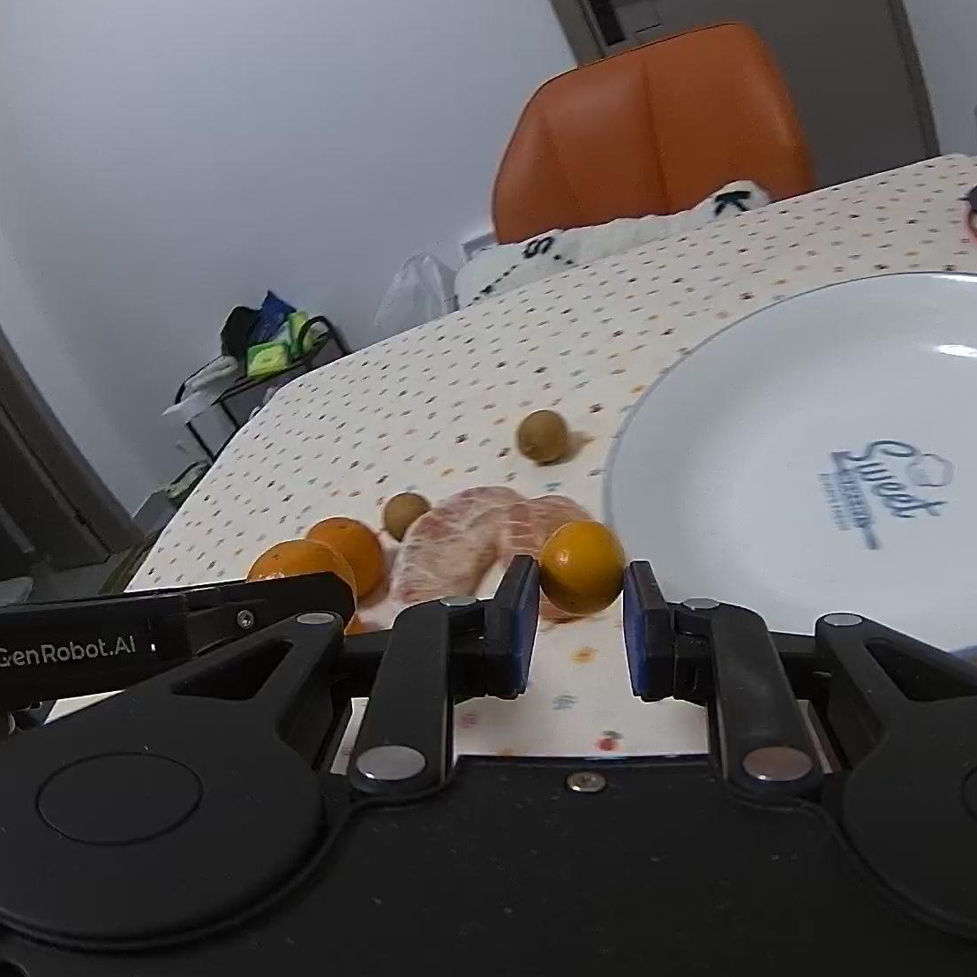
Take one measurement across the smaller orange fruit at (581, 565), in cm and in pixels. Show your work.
Actual size ≈ 2.2 cm
Edge pixels: (577, 521), (587, 614)
Size in the image = √((587 - 577)² + (614 - 521)²) = 94 px
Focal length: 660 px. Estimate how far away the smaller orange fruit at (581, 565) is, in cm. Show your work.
Depth = focal length × actual size / size in the image = 660 × 2.2 / 94 = 15.4 cm
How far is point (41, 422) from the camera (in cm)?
205.5
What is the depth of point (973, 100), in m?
1.225
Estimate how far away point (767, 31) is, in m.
1.446
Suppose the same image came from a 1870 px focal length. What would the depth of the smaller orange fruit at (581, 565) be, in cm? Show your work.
Depth = focal length × actual size / size in the image = 1870 × 2.2 / 94 = 43.8 cm
